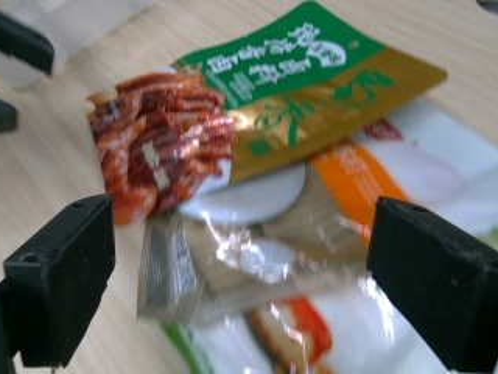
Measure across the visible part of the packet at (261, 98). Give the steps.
True size ≈ 22.4 cm
Edge pixels: (102, 168), (384, 45)
Size in pixels = √((384 − 102)² + (168 − 45)²) = 308 px
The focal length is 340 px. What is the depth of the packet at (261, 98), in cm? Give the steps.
Distance from the camera = focal length × true size / size in pixels = 340 × 22.4 / 308 = 24.7 cm
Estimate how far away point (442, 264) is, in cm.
6.9
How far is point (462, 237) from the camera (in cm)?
7.0
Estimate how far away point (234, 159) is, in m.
0.209
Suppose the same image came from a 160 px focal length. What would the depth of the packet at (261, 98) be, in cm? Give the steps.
Distance from the camera = focal length × true size / size in pixels = 160 × 22.4 / 308 = 11.6 cm
